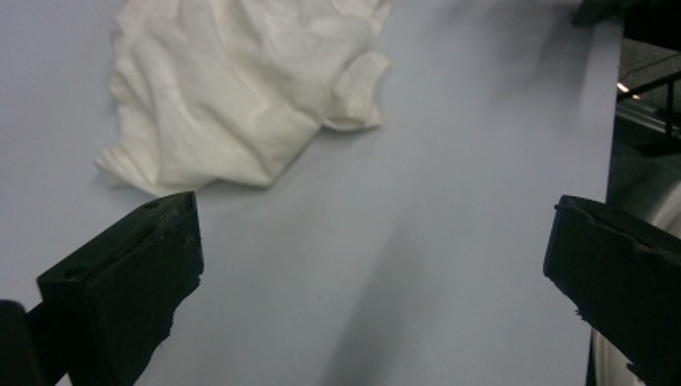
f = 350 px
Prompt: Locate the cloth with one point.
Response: [241, 89]

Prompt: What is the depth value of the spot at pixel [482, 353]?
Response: 7 inches

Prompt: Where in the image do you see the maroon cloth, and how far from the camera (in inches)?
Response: not in view

